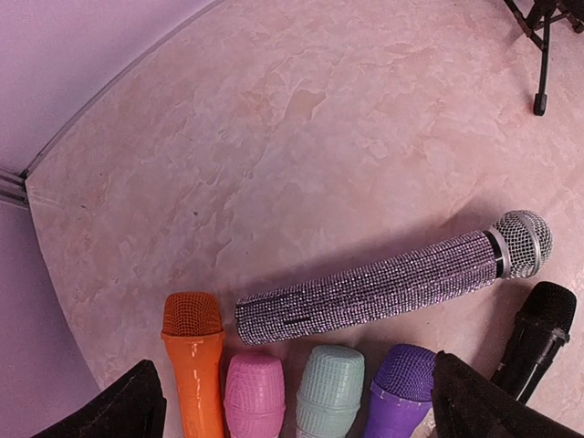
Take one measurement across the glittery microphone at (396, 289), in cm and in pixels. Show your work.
Actual size ≈ 3.7 cm
Edges: (387, 259), (403, 312)
Size in pixels = √((403 - 387)² + (312 - 259)²) = 55 px
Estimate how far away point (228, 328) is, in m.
0.248
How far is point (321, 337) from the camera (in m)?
0.234
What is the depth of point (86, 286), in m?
0.281
